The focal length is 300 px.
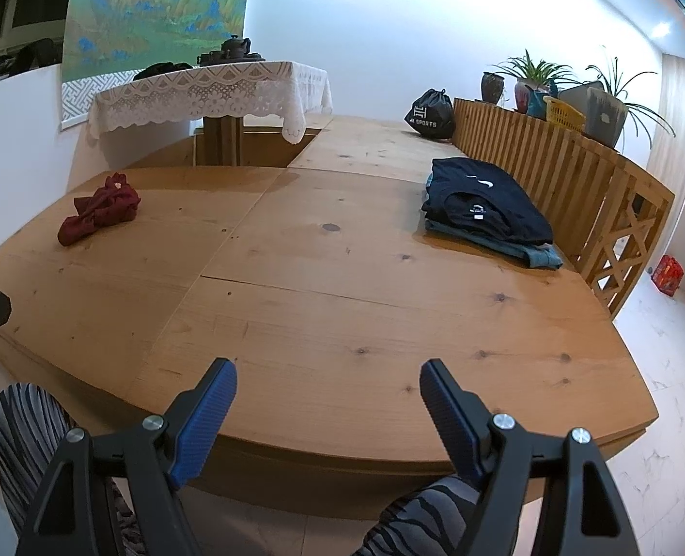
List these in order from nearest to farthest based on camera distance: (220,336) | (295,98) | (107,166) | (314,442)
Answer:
(314,442) → (220,336) → (295,98) → (107,166)

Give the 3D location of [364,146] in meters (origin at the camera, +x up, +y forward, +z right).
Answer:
(0.478, 1.026, 0.085)

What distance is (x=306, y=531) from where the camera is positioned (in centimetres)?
43.7

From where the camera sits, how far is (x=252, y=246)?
42.8 cm

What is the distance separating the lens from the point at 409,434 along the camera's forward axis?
226mm

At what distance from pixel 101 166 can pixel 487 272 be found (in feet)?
3.73

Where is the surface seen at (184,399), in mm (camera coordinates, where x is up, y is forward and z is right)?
(-39, 81, -50)

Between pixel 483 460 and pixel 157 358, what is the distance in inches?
11.63

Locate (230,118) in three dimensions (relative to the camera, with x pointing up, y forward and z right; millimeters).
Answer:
(574, 915, -392)

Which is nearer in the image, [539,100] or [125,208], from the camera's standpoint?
[125,208]

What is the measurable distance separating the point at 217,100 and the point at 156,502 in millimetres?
823

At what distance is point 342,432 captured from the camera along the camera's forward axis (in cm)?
22.4

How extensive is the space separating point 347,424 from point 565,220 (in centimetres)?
66.8

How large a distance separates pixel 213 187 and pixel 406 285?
0.48 metres

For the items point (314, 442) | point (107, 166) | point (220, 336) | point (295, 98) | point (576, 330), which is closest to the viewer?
point (314, 442)

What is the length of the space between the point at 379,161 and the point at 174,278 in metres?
0.72

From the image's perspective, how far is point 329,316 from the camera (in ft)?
1.09

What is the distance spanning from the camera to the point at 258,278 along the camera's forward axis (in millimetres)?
372

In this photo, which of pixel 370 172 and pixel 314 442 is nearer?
pixel 314 442

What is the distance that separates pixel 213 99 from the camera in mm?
627

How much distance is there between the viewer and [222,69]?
1.896 feet

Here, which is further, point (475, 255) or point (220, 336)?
point (475, 255)

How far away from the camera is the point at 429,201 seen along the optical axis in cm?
51.3
